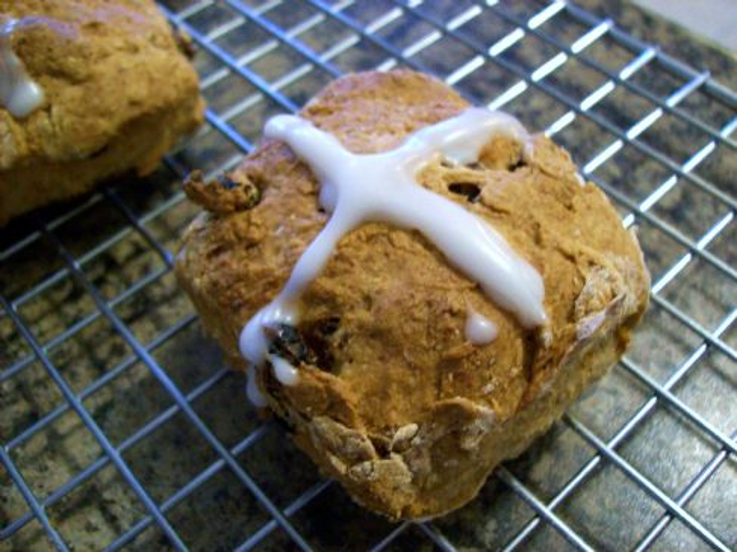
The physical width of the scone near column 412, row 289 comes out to 7 cm.
